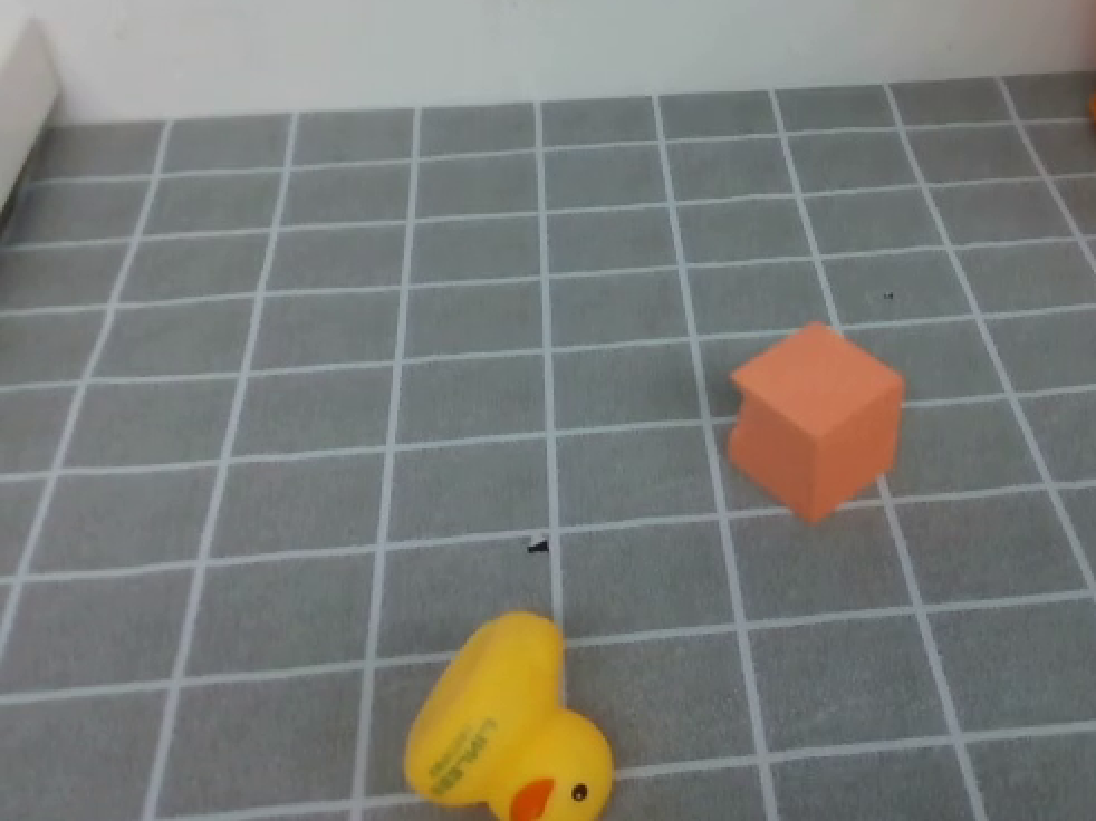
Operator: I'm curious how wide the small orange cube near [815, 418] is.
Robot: 5.5 centimetres
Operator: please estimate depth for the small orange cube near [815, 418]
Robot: 38.0 centimetres
